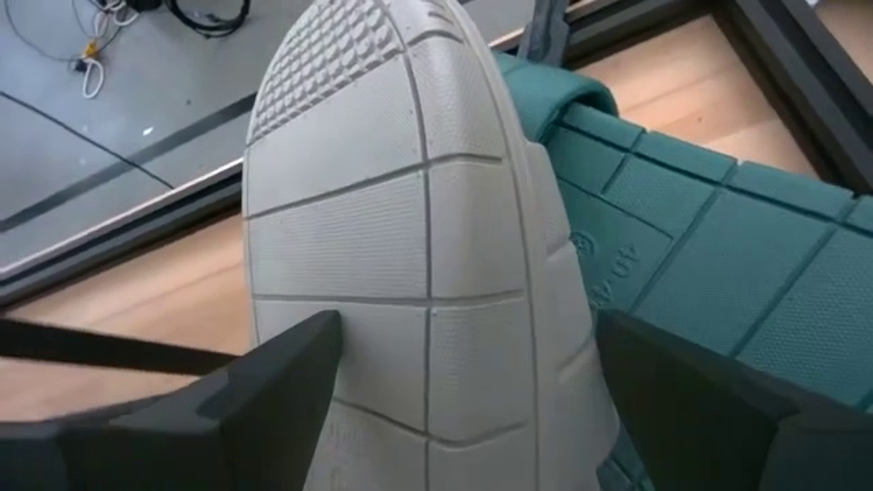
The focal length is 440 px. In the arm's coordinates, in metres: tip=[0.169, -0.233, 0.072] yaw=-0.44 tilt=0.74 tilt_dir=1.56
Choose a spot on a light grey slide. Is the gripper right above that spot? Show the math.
Light grey slide: at (408, 259)
Where the gripper would land: (478, 324)
Offset right in the picture ≈ -0.007 m
Offset up in the picture ≈ 0.010 m
Picture right, in the arm's axes = (cos(yaw), sin(yaw)) = (cos(-0.44), sin(-0.44)) = (0.905, -0.426)
Picture up, in the arm's axes = (-sin(yaw), cos(yaw)) = (0.426, 0.905)
Move = offset right × picture right + offset up × picture up = -0.007 × (0.905, -0.426) + 0.010 × (0.426, 0.905) = (-0.002, 0.012) m
Target = tip + move = (0.169, -0.233) + (-0.002, 0.012) = (0.167, -0.221) m
Length of the move = √((-0.002)² + 0.012²) = 0.012 m
Lined up (within 0.02 m)? 0.012 < 0.02, so yes
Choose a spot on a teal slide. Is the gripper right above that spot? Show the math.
Teal slide: at (709, 233)
Where the gripper would land: (478, 324)
Offset right in the picture ≈ 0.060 m
Offset up in the picture ≈ 0.027 m
Picture right, in the arm's axes = (cos(yaw), sin(yaw)) = (cos(-0.44), sin(-0.44)) = (0.905, -0.426)
Picture up, in the arm's axes = (-sin(yaw), cos(yaw)) = (0.426, 0.905)
Move = offset right × picture right + offset up × picture up = 0.060 × (0.905, -0.426) + 0.027 × (0.426, 0.905) = (0.066, -0.001) m
Target = tip + move = (0.169, -0.233) + (0.066, -0.001) = (0.235, -0.234) m
Length of the move = √(0.066² + (-0.001)²) = 0.066 m
Lined up (within 0.02 m)? 0.066 ≥ 0.02, so no
